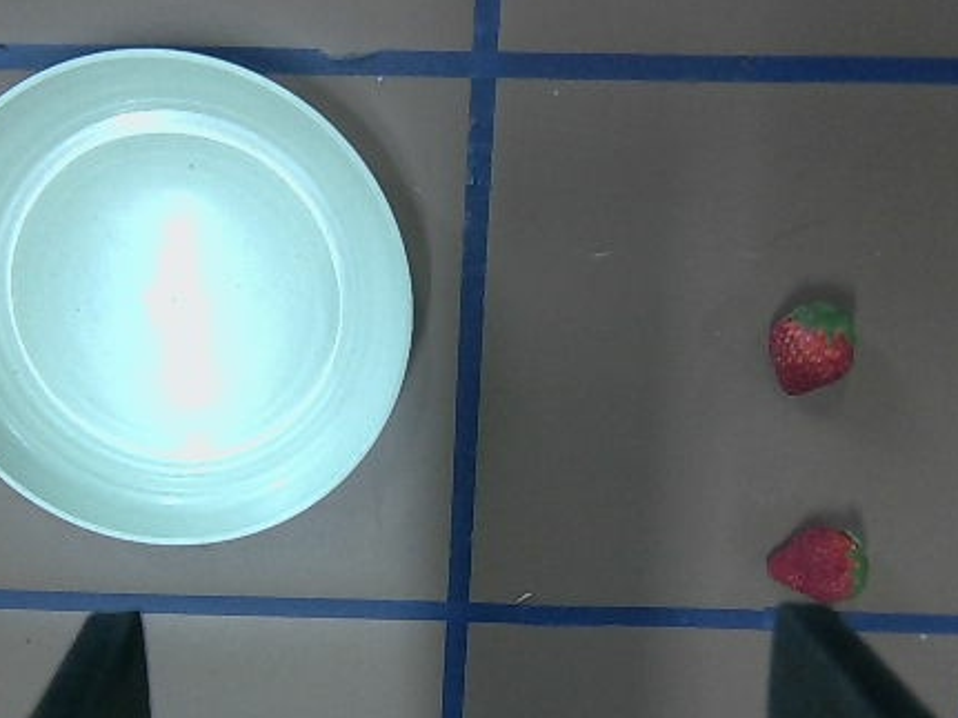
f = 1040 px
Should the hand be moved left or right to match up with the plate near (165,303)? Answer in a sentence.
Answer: Compared with the jaws, the plate near (165,303) is off to the left.
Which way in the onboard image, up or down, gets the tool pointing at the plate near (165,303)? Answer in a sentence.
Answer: In this camera frame, the fingers aim at the plate near (165,303) once they move up.
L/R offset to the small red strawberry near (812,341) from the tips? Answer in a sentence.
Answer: The arm's lateral step to align the jaws with the small red strawberry near (812,341) is 150 mm to the right.
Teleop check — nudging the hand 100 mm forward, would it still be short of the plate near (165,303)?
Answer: yes
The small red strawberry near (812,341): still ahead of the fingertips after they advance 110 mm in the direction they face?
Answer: yes
